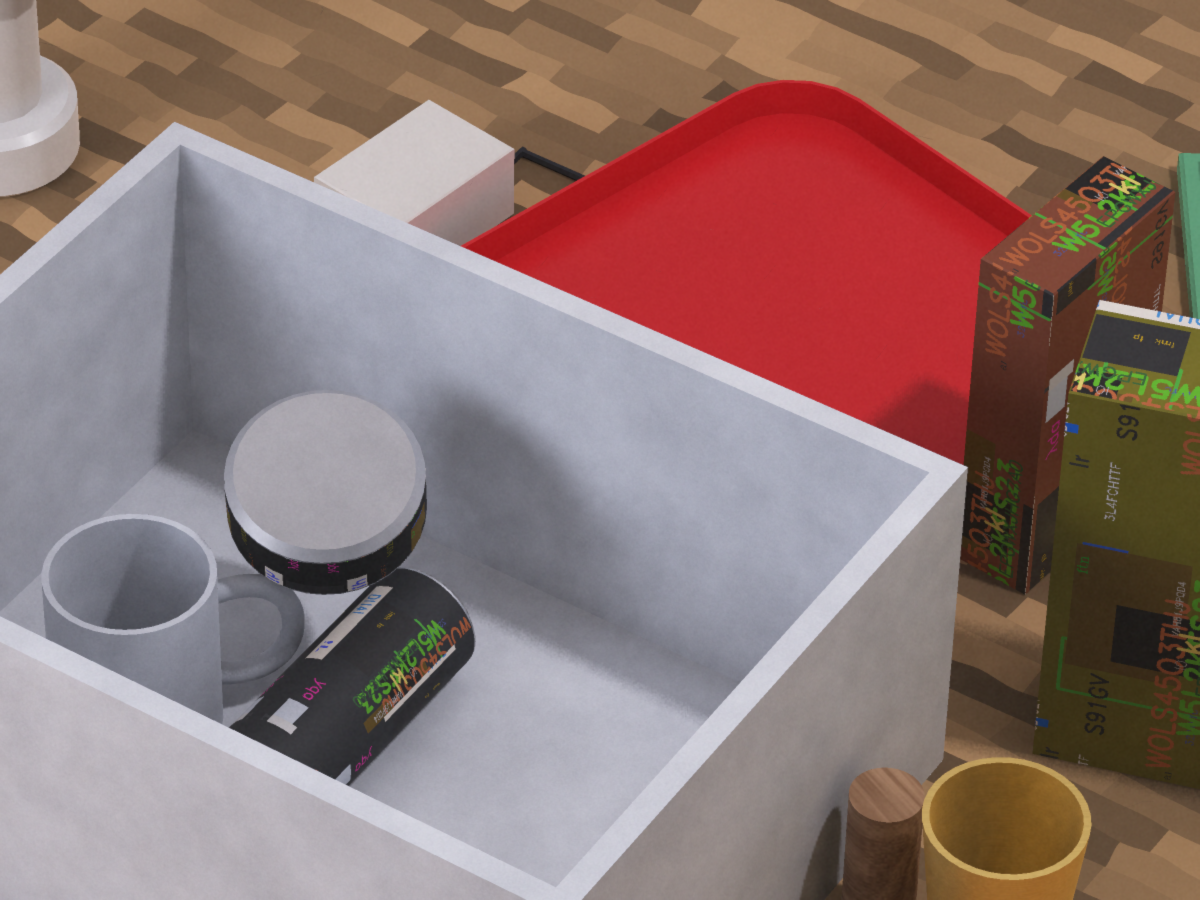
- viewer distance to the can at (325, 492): 7.4 ft.
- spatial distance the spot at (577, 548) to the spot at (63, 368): 0.8 ft.
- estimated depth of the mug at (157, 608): 7.6 ft.
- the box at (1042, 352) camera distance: 7.5 ft.
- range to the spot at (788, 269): 8.4 ft.
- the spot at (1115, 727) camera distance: 7.5 ft.
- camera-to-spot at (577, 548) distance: 7.7 ft.
